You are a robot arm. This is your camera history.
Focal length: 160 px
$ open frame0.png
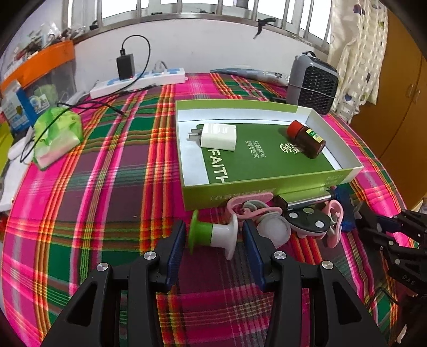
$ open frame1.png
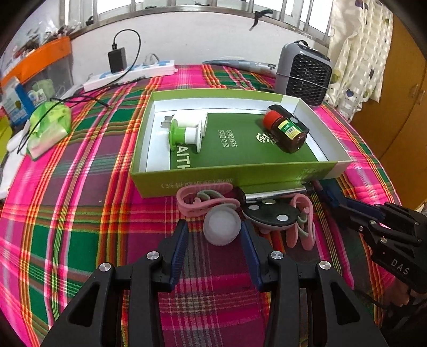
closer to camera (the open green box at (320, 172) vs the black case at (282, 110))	open green box
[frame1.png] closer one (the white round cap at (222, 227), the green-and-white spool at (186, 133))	white round cap
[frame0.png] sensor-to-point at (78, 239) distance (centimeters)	10.9
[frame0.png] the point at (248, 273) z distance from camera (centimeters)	11.1
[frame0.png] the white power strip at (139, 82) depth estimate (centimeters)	31.1
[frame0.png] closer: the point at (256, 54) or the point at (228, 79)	point at (228, 79)
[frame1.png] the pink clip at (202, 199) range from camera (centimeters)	13.3
